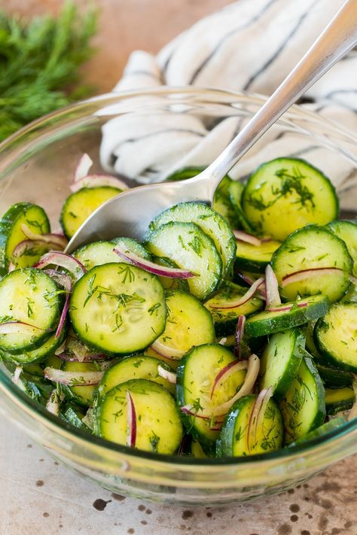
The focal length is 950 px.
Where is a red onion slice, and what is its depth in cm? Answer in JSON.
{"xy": [151, 265], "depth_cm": 41.3}
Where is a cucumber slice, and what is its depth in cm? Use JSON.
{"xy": [202, 388], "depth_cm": 38.6}
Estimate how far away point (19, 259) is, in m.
0.45
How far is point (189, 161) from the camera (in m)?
0.52
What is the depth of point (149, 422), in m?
0.37
